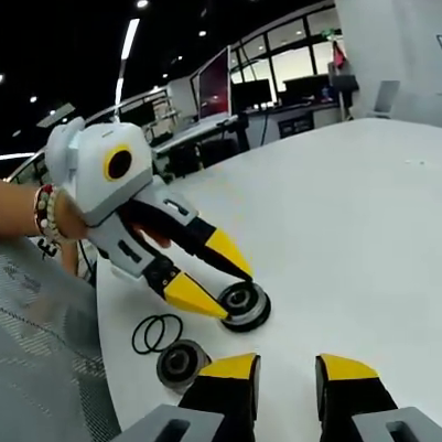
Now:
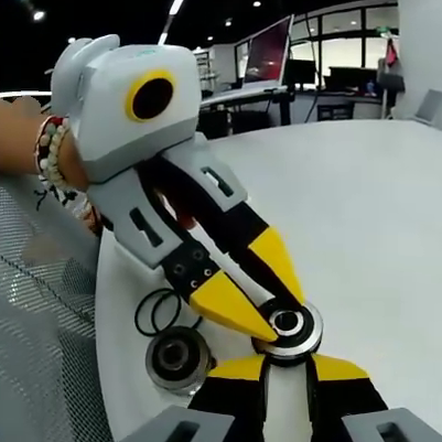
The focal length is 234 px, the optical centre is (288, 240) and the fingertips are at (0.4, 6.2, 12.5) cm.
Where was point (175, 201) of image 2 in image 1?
[150, 227]
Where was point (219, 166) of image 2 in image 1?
[176, 197]
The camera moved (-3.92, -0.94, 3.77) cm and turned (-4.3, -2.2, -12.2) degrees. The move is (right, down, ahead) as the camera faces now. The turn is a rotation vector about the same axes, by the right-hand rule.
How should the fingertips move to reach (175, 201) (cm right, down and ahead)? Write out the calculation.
Match in image 1: (150, 227)
Lens distortion: too large to triangulate
Estimated depth ≈ 14.7 cm
Right of the camera ≈ -7.8 cm
Down from the camera ≈ -2.7 cm
Offset = (right, down, depth) - fingertips = (-7.8, -2.7, 14.7) - (0.4, 6.2, 12.5) = (-8.2, -8.9, 2.2) cm
Between the fingers? no
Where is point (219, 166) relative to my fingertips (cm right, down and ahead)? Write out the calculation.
Match in image 1: (176, 197)
Lens distortion: too large to triangulate
Estimated depth ≈ 13.7 cm
Right of the camera ≈ -4.3 cm
Down from the camera ≈ -4.6 cm
Offset = (right, down, depth) - fingertips = (-4.3, -4.6, 13.7) - (0.4, 6.2, 12.5) = (-4.7, -10.8, 1.2) cm
Between the fingers? no
